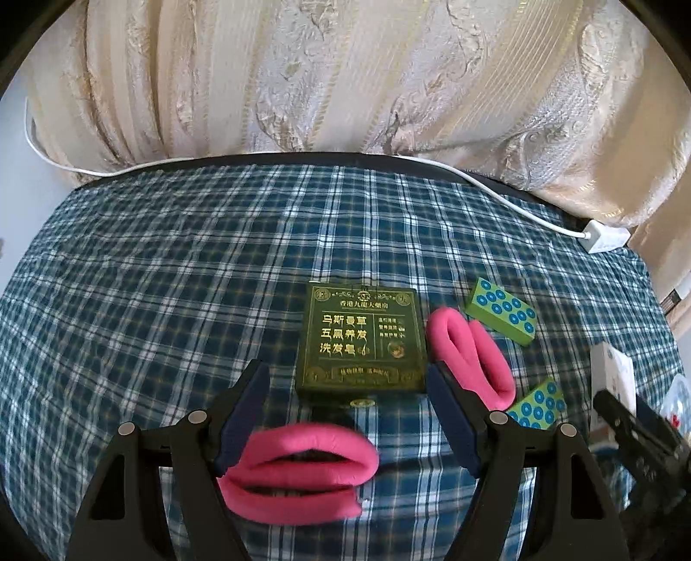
In the depth comparison of the green box @ column 363, row 341 and the curtain @ column 346, row 78, the closer one is the green box.
The surface at column 273, row 435 has a depth from the camera of 0.110m.
The pink roll @ column 298, row 466 lies at roughly 0.107m from the camera.
